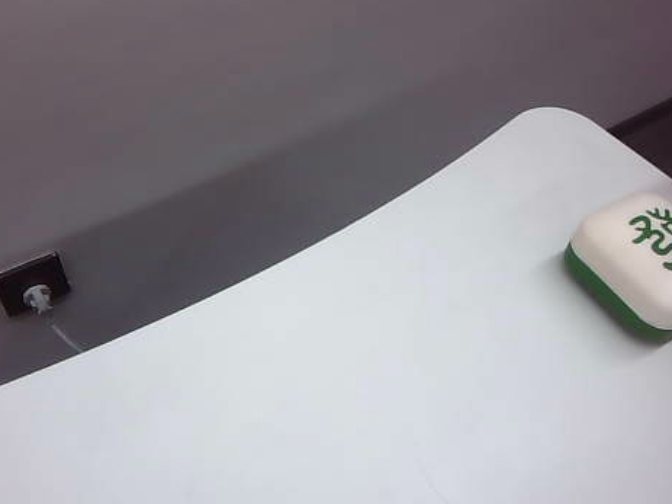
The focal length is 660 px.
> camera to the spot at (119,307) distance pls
Looks like 97.9 centimeters.
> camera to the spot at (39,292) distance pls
Looks like 85.3 centimeters.
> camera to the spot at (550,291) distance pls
Looks like 53.1 centimeters.
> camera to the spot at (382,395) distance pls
Looks like 45.5 centimeters.
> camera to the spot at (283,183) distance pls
Looks like 101.0 centimeters.
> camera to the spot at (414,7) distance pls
Looks like 91.1 centimeters.
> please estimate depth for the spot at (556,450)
Its depth is about 44.1 centimeters.
